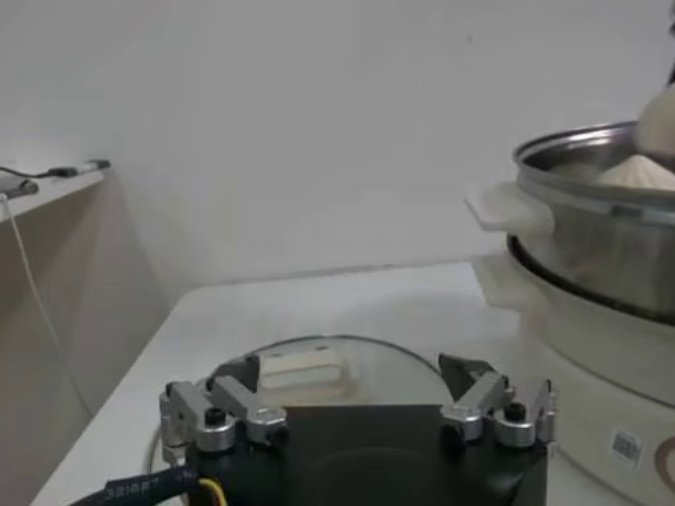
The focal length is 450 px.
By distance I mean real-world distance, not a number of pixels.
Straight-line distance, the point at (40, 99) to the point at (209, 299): 38.1 cm.
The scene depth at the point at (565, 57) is 60.9 cm.
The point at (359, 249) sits 71.8 cm from the camera.
